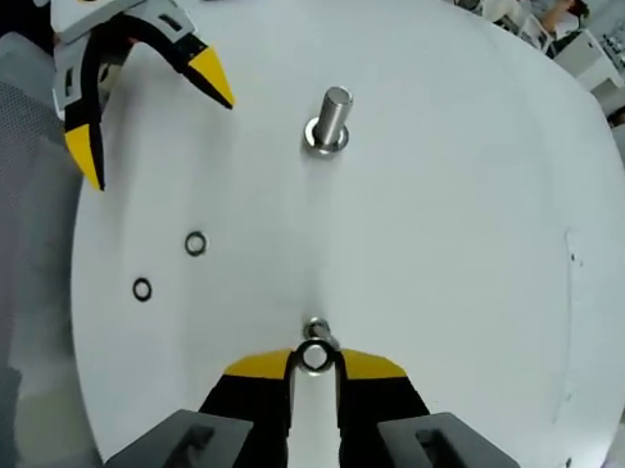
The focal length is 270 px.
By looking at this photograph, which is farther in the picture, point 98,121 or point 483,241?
point 483,241

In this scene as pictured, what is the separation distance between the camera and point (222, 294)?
0.189m

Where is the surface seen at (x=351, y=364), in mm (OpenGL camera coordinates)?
(15, -50, -94)

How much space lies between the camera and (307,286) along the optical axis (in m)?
0.199

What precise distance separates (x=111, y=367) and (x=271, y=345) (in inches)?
5.72

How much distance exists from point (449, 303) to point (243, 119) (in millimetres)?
242

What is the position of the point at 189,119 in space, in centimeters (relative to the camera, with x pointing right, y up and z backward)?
(-11.1, 10.3, -21.3)

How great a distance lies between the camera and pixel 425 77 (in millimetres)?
260

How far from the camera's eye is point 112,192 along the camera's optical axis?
191 mm

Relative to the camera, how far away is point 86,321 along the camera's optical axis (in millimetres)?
167

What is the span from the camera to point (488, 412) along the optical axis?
19.6 cm

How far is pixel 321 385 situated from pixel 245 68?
295 mm

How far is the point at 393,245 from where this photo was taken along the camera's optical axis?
0.702ft

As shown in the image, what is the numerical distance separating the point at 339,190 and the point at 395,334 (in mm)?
125

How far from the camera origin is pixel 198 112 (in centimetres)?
21.5

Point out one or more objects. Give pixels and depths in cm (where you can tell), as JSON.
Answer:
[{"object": "small ring-shaped washer", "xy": [316, 359]}, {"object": "large bolt", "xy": [329, 123], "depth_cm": 17.9}]

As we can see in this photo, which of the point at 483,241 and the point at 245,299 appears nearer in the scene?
the point at 245,299

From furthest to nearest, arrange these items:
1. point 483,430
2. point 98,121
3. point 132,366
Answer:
point 483,430 > point 132,366 > point 98,121
